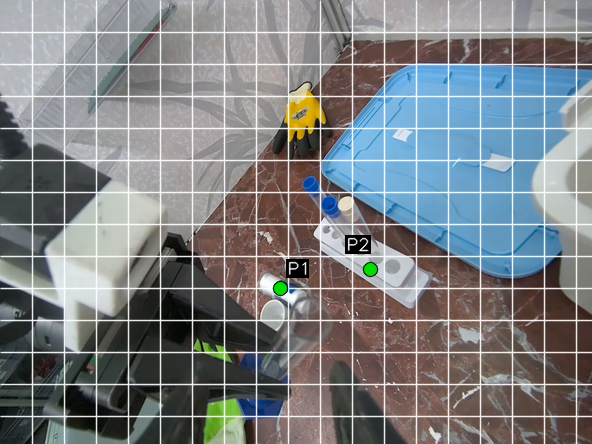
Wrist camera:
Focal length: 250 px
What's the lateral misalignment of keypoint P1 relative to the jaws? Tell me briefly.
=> Around 2.8 cm right.
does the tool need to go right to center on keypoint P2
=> yes
